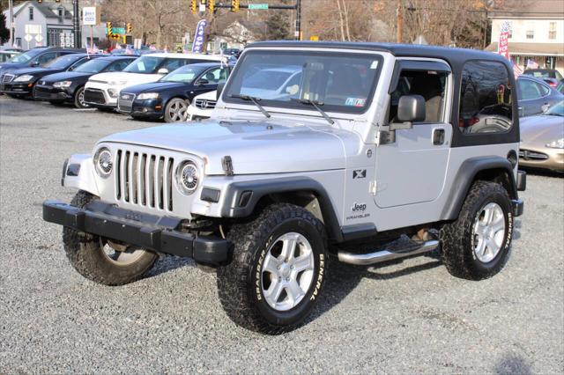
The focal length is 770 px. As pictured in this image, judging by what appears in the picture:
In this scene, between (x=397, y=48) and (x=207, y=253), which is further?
(x=397, y=48)

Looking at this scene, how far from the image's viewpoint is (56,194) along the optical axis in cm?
940

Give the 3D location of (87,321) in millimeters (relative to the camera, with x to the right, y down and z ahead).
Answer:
(-1296, 897, 5129)

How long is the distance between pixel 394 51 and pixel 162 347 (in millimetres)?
2759

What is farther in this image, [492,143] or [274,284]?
[492,143]

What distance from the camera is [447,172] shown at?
6.27m

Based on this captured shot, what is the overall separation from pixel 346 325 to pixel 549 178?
8.67 metres

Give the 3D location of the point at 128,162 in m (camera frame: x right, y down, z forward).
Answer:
(-1.03, -0.17, 5.13)

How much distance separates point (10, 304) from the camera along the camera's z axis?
17.7 feet

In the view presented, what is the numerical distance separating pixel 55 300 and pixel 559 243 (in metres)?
5.34

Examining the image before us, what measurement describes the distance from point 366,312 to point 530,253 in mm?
2835

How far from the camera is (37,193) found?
944cm

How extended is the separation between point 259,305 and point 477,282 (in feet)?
8.43

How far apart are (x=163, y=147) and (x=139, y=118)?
1532 cm

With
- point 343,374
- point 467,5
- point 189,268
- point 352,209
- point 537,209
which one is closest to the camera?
point 343,374

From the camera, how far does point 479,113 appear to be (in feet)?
21.7

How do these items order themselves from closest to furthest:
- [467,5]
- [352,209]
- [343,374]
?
1. [343,374]
2. [352,209]
3. [467,5]

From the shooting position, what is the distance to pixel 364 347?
4.96 meters

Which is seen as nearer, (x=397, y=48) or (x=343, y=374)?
(x=343, y=374)

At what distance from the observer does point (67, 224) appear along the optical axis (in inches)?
207

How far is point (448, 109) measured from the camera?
6258mm

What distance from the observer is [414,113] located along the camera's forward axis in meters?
5.50

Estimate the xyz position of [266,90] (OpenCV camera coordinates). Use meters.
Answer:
(-0.13, -0.79, 6.26)
